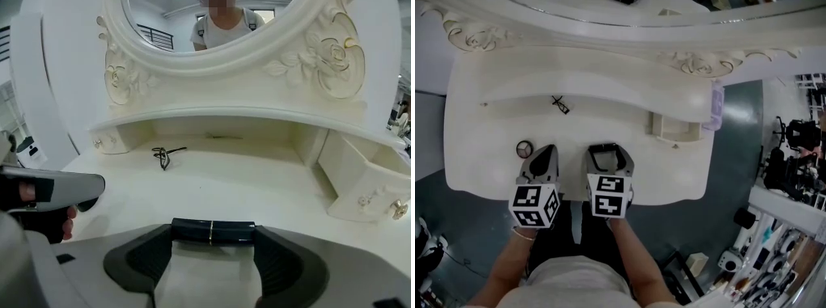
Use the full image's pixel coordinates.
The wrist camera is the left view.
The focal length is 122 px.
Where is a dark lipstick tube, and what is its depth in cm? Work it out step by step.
Location: (198, 231)
Endpoints: (212, 244), (213, 220)
Size in the image = √((213 - 212)² + (244 - 220)²) = 24 px
Actual size ≈ 1.8 cm
Distance from the camera = focal length · actual size / size in the image = 122 · 1.8 / 24 = 9.2 cm
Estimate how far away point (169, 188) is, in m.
0.170
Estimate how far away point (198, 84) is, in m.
0.232
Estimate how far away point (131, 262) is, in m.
0.041
